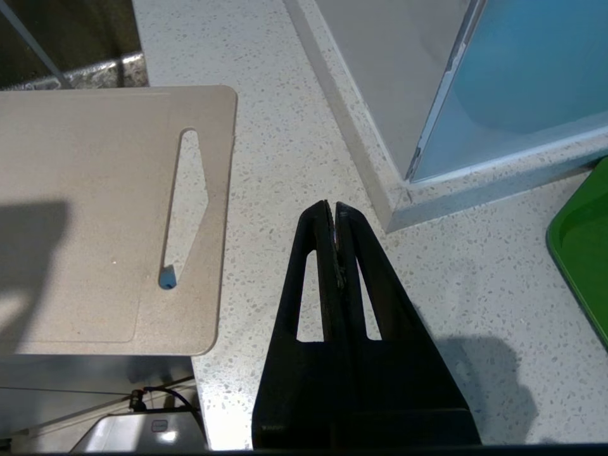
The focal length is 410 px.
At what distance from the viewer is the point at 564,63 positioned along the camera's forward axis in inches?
8.74

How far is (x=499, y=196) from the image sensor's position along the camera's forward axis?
348 millimetres

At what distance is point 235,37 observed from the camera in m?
0.442

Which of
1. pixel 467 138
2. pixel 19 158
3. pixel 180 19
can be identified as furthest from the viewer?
pixel 180 19

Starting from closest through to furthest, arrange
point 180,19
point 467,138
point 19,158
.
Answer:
point 467,138
point 19,158
point 180,19

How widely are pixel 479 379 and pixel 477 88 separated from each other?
19.0cm

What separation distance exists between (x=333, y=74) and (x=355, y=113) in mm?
44

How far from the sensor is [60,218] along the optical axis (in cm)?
31.9

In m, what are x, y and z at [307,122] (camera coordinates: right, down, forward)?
(0.003, -0.098, 0.383)

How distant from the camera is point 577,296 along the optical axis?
30.6 centimetres

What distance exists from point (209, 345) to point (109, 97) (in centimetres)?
25.5

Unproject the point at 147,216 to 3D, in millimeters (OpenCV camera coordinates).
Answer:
(-123, -9, 317)

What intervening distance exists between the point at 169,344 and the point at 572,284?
295mm

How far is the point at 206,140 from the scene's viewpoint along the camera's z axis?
1.182 feet

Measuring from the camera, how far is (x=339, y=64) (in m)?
0.344

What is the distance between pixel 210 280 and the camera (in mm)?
289

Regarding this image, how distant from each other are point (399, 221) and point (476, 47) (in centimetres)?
15.8

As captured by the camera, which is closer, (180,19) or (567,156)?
(567,156)

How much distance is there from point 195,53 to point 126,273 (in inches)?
10.03

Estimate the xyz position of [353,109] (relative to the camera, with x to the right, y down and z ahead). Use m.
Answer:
(0.040, -0.095, 0.330)

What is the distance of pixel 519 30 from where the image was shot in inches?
7.40

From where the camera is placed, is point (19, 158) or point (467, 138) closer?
point (467, 138)

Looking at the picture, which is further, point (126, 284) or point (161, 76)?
point (161, 76)
